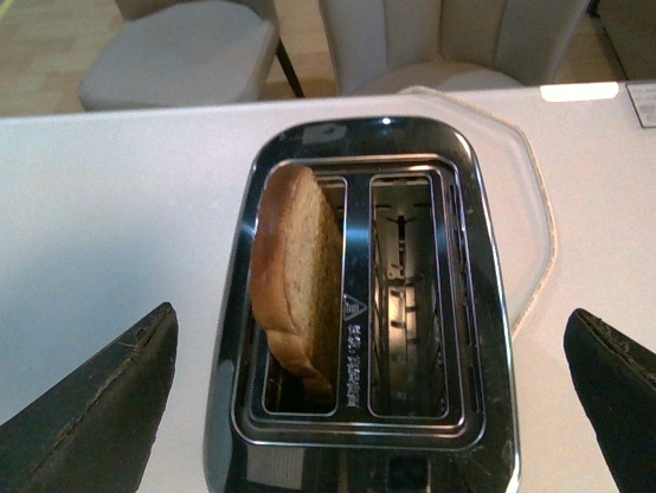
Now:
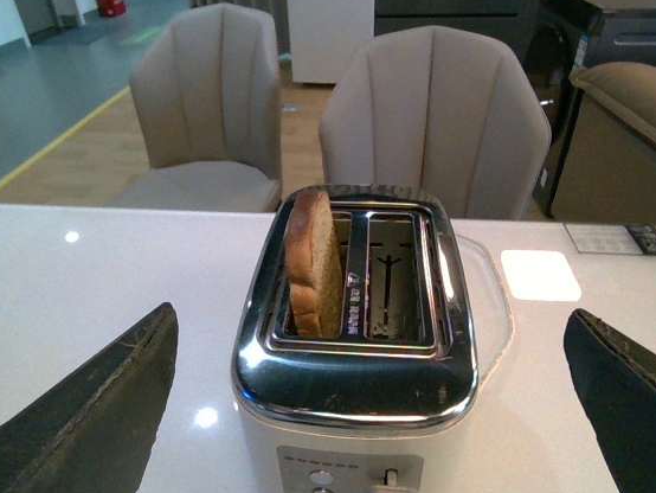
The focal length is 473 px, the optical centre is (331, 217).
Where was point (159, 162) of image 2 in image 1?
[132, 13]
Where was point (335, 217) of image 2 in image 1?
[325, 183]
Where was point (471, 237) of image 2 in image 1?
[505, 119]
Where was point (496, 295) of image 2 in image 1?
[536, 198]
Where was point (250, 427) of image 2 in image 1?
out of view
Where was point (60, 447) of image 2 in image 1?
on the gripper
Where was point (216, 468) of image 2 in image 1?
hidden
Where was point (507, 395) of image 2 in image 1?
[545, 334]
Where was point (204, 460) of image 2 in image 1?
hidden
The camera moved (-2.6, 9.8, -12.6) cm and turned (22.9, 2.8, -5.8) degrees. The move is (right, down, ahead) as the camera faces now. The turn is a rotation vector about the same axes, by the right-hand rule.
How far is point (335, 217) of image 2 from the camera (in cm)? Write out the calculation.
Same point in image 1: (325, 183)
Lens distortion: small
Without the rotation = (325, 183) rotated by (-22.9, -2.8, 5.8) degrees = (294, 376)
Parallax in y = 376 - 217 = 159 px
Pixels from centre = 376 - 217 = 159 px
Depth = (focal length * move down - pixels from centre * move ahead) / parallax = (473 * 9.8 - 159 * (-12.6)) / 159 = (4635.4 - (-2003.4)) / 159 = 6638.8 / 159 = 41.8 cm
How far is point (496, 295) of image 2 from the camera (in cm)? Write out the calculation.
Same point in image 1: (536, 198)
Lens distortion: small
Without the rotation = (536, 198) rotated by (-22.9, -2.8, 5.8) degrees = (514, 415)
Parallax in y = 415 - 295 = 120 px
Pixels from centre = 415 - 217 = 198 px
Depth = (focal length * move down - pixels from centre * move ahead) / parallax = (473 * 9.8 - 198 * (-12.6)) / 120 = (4635.4 - (-2494.8)) / 120 = 7130.2 / 120 = 59.4 cm
